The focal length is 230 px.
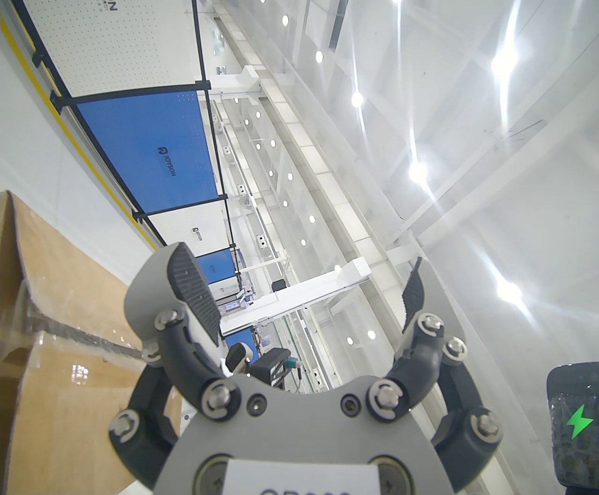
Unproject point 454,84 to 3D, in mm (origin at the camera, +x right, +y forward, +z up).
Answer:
(4065, 5795, 4459)

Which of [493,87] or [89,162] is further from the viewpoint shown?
[493,87]

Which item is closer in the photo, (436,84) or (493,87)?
(493,87)

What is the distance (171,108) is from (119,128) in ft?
1.619

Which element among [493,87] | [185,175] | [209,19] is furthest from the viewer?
[209,19]

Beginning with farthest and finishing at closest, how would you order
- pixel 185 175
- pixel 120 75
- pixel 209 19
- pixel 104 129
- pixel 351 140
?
pixel 209 19
pixel 351 140
pixel 185 175
pixel 104 129
pixel 120 75

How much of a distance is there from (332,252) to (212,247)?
620.5cm

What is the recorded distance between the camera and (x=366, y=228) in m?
8.740

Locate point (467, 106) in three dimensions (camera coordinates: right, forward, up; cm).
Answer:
(435.5, 574.9, 381.7)

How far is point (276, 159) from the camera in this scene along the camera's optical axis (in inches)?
440.68

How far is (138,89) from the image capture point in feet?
5.581

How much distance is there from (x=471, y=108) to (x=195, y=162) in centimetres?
709.4

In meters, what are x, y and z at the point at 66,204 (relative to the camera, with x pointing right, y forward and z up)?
(-1.662, 1.448, 0.295)

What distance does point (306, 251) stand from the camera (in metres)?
10.936

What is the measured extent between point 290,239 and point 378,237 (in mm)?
4270

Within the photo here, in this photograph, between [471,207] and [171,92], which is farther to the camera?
[471,207]

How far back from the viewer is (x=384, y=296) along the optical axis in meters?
8.023

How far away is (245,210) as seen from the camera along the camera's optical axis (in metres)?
10.261

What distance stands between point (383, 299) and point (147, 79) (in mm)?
8243

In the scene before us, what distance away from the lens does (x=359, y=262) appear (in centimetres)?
807.7

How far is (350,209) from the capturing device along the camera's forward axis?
8925 mm

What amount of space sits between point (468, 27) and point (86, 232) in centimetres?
855.5

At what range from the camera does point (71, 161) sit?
1.613 meters
